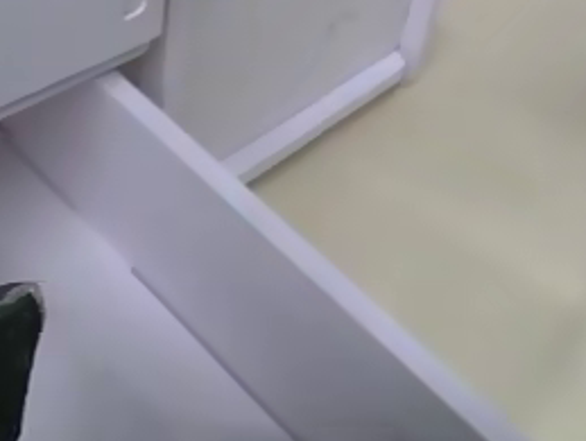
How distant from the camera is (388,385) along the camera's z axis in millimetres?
138

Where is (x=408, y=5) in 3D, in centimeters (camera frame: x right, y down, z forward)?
(3.4, -6.4, 26.9)

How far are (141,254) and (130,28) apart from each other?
0.146 feet

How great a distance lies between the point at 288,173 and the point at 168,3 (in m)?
0.097

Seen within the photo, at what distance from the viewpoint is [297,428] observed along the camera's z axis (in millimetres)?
158

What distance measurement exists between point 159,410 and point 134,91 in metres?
0.059

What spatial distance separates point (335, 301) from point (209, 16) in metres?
0.081

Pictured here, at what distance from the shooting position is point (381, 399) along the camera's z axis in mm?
139

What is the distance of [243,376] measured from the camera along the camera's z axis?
0.165 meters

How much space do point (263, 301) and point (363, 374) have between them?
0.075 feet

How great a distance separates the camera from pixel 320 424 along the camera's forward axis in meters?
0.152

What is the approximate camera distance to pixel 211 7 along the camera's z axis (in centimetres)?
19.3

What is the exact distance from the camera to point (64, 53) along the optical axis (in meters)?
0.148

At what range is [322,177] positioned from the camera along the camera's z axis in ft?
0.850

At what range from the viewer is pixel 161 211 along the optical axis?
6.53 inches

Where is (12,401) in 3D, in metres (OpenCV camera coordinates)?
(-0.026, 0.017, 0.080)

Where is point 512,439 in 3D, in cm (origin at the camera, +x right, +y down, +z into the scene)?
(3.1, 3.1, 12.8)

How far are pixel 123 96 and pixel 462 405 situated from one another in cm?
8.3
